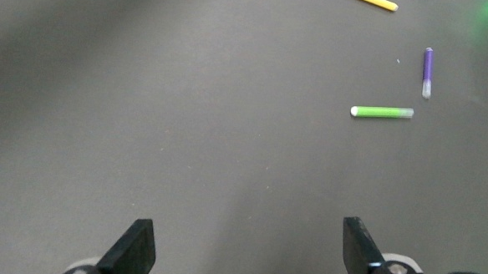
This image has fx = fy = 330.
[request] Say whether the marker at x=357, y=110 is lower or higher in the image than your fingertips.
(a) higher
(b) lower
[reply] a
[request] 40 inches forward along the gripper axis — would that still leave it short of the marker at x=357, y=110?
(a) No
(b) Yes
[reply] a
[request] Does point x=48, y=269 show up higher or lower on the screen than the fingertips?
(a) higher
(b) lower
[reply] b
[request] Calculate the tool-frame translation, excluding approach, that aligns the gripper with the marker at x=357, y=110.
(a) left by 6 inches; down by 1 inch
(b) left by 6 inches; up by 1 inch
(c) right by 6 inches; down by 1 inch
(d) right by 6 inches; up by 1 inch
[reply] d
